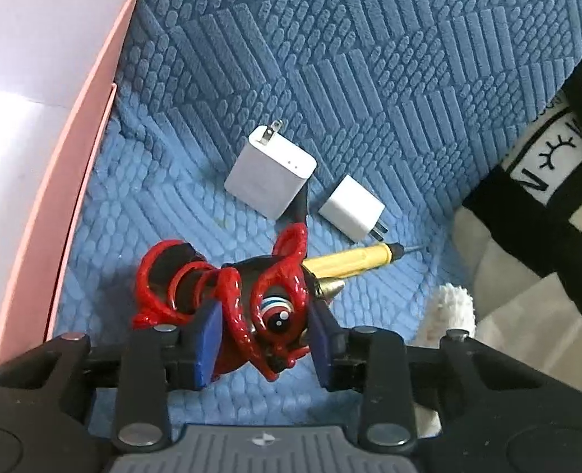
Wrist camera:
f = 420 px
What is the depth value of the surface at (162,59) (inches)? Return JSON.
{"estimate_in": 10.6}
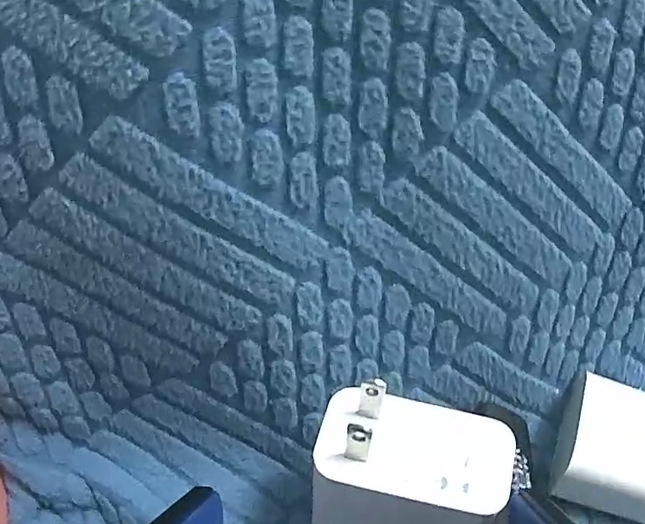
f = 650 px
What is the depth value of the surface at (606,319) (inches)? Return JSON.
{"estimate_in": 7.9}
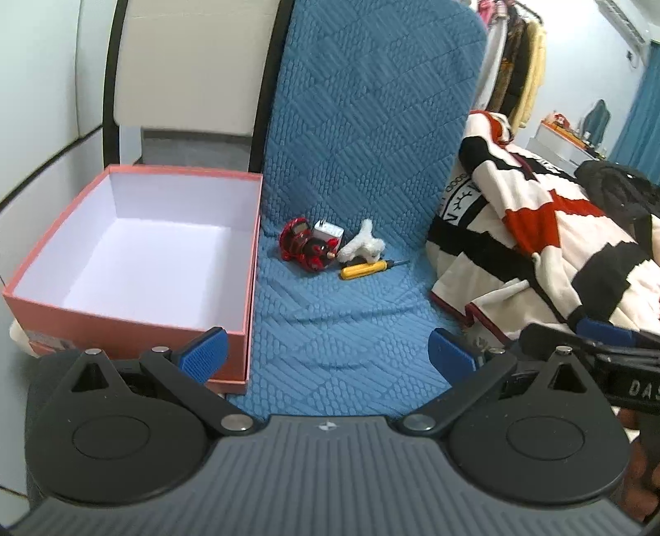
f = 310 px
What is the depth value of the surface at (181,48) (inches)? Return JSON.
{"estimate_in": 15.5}
